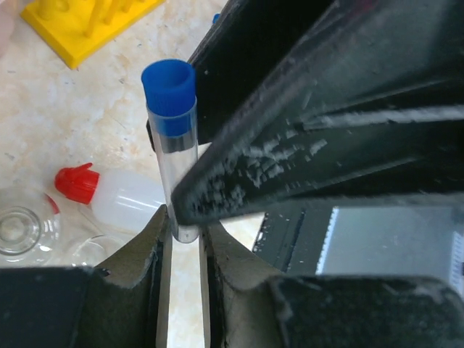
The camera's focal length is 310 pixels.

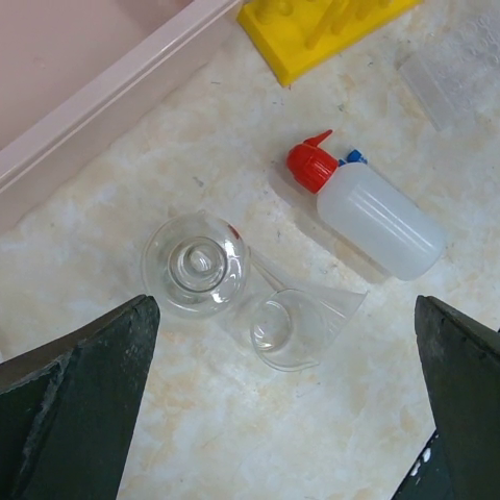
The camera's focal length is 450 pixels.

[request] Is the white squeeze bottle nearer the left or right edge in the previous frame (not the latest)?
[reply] Left.
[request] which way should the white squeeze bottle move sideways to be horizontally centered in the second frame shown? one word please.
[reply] Left.
